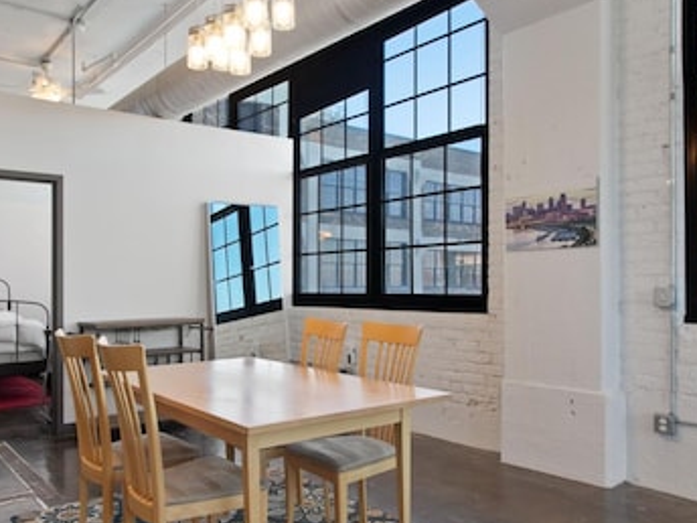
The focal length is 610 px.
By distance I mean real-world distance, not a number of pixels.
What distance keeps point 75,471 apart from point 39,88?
3.38 meters

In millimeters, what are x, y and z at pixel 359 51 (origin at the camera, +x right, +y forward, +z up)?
(78, 5683, 1895)

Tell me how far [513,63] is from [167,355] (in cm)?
351

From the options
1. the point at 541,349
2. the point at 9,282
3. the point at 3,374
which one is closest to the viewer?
the point at 541,349

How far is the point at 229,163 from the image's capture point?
5.80 m

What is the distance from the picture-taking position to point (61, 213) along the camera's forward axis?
15.4ft

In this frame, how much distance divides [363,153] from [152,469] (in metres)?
4.06

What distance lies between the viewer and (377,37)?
5522 millimetres

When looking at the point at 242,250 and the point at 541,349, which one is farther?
the point at 242,250

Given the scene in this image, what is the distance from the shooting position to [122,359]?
2082 mm

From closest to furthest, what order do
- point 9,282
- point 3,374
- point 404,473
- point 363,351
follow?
point 404,473 < point 363,351 < point 3,374 < point 9,282

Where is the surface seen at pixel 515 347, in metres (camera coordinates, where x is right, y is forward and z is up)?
(1.09, 4.13, -0.58)

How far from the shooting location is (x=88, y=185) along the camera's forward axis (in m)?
4.86

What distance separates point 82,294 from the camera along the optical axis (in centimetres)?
479

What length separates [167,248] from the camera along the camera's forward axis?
209 inches

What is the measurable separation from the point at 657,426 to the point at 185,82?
4.19 m

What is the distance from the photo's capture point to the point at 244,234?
5.82 meters

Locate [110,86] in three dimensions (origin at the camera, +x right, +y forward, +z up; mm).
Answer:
(-2660, 6707, 1939)

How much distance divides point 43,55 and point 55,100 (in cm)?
106

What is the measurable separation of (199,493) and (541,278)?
8.77ft

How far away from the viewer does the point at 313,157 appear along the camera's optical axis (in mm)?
6219

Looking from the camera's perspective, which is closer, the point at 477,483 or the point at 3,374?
the point at 477,483

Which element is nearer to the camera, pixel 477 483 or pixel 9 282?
pixel 477 483
